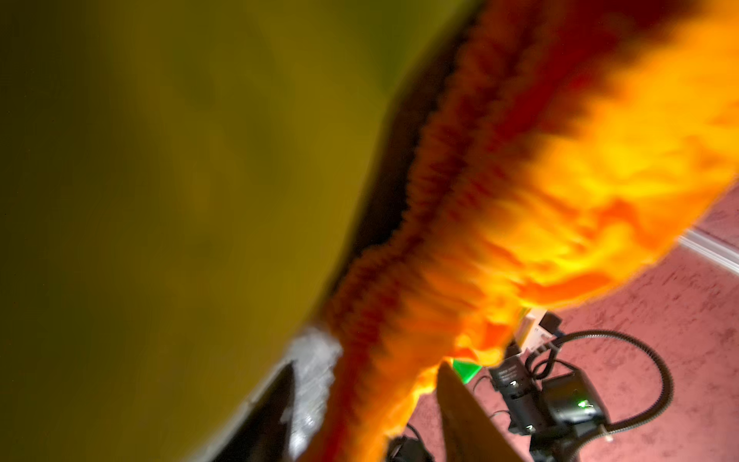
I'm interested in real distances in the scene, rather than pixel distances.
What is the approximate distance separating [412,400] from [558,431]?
44.4 cm

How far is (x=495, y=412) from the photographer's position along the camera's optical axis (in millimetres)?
566

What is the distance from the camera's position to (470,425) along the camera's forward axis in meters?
0.067

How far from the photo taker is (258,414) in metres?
0.070

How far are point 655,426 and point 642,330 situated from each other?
20.2 centimetres

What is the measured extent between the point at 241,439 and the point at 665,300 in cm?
97.4

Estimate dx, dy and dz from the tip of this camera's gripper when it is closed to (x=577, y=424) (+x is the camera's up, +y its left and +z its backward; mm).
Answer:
(-210, -302, -276)

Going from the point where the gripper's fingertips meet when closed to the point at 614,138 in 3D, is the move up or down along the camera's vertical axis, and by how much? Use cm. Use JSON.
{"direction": "up", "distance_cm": 6.9}

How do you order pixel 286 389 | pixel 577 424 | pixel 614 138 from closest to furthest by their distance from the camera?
pixel 614 138 → pixel 286 389 → pixel 577 424

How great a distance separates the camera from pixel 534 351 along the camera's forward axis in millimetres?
437

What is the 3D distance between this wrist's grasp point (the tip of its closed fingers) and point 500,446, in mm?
47

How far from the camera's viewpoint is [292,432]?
88 millimetres

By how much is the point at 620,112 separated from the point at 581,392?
1.542ft

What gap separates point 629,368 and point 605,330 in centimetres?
12.1

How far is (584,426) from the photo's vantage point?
366mm

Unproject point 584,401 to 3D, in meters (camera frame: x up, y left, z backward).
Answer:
(-0.225, -0.306, -0.363)

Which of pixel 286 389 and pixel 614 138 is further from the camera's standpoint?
pixel 286 389

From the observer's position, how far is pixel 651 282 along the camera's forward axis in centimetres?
66.0

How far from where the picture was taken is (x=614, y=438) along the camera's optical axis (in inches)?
25.33

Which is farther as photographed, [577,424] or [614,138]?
[577,424]

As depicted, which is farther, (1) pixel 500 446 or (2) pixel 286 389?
(2) pixel 286 389

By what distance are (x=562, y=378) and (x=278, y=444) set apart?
18.70 inches

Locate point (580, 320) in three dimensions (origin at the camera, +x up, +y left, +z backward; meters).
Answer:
(-0.232, -0.587, -0.710)

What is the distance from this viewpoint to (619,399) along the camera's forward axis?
65.1 centimetres

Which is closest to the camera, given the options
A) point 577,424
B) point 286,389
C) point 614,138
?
point 614,138

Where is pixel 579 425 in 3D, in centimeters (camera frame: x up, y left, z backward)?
(-26.0, -30.3, -36.8)

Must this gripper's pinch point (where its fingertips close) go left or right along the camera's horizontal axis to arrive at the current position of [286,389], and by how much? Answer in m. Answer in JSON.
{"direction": "left", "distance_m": 0.025}
